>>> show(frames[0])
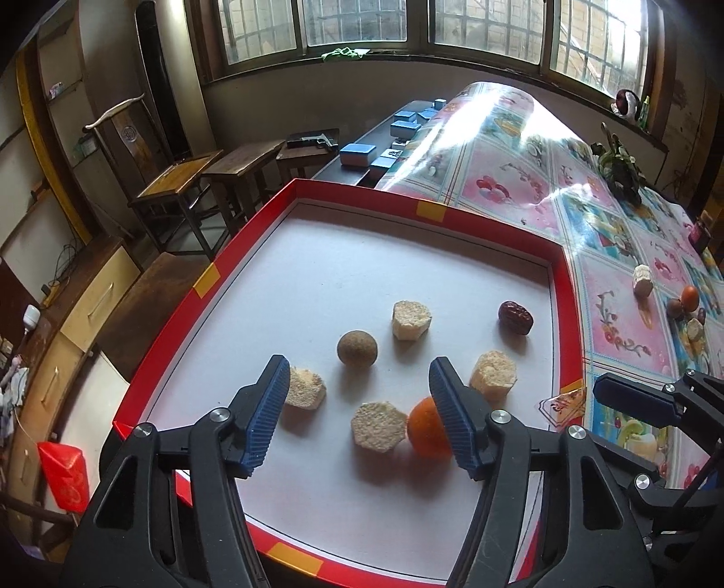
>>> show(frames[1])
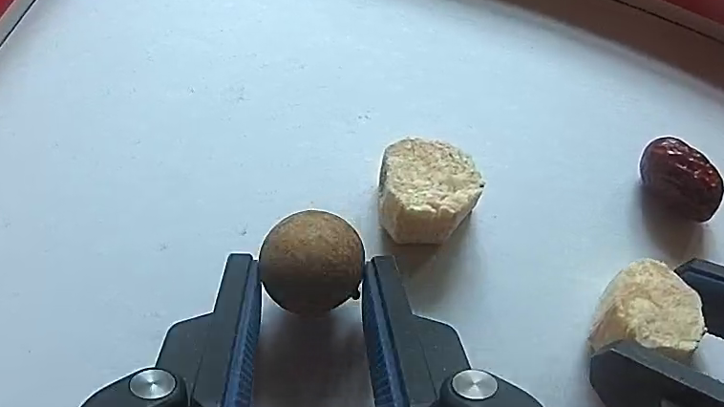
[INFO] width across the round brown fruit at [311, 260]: 21mm
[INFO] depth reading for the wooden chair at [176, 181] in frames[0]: 1024mm
